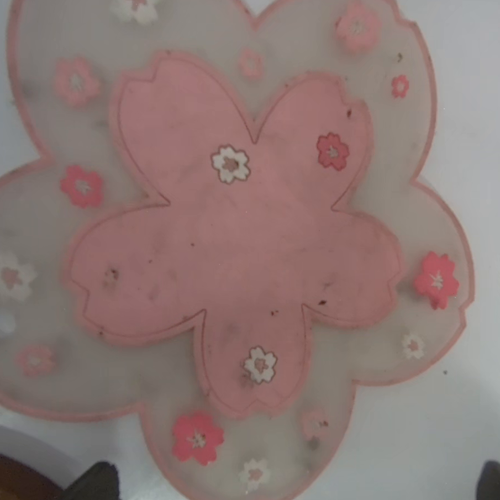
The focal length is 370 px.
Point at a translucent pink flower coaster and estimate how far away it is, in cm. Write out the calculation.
Position in the image: (220, 263)
Edges: (19, 168), (471, 301)
Span in pixels = √((471 - 19)² + (301 - 168)²) = 471 px
Real span ≈ 14.5 cm
Depth = focal length × real span / span in pixels = 370 × 14.5 / 471 = 11.4 cm
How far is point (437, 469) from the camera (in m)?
0.139
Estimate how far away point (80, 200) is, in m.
0.098
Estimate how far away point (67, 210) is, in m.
0.097
